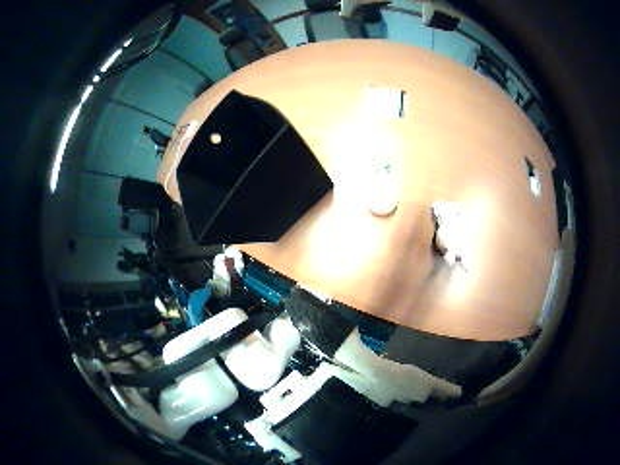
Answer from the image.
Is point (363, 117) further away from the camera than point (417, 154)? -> yes
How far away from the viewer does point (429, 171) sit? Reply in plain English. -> Its depth is about 0.319 m.
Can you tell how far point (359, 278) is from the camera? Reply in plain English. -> Maybe 0.388 m.
